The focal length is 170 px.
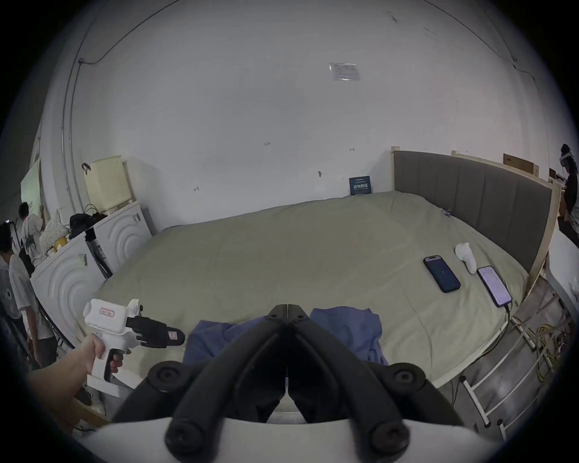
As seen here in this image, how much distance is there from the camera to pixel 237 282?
527 millimetres

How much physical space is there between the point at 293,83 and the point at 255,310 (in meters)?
1.352

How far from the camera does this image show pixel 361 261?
512mm

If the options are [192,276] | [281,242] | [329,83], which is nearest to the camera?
[192,276]

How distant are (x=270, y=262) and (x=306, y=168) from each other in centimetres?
84.0

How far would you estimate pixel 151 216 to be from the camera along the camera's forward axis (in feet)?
4.295

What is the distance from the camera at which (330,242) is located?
0.647 metres

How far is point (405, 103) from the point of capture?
0.925 metres

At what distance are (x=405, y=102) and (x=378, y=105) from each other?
0.925 ft

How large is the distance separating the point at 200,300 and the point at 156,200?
1.314 m

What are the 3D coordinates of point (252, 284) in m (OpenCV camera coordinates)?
(-0.115, 0.164, 0.510)

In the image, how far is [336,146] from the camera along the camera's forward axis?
111.7 cm

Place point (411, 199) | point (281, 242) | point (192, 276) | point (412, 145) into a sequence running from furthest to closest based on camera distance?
1. point (412, 145)
2. point (411, 199)
3. point (281, 242)
4. point (192, 276)

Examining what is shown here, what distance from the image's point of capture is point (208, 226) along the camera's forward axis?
113.3 centimetres

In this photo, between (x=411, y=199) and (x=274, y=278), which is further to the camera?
(x=411, y=199)

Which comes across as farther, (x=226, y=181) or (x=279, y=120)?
(x=226, y=181)

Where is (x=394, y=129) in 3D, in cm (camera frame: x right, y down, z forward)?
(83.5, -81.1, 103.6)

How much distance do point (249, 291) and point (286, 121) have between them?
3.622ft

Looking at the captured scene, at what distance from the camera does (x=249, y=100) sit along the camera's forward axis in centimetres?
95.6

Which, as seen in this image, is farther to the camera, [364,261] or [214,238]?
[214,238]

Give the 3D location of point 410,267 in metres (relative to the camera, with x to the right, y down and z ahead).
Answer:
(0.369, 0.109, 0.433)

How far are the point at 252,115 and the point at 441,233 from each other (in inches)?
50.95

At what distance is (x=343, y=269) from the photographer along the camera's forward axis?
49.7 centimetres
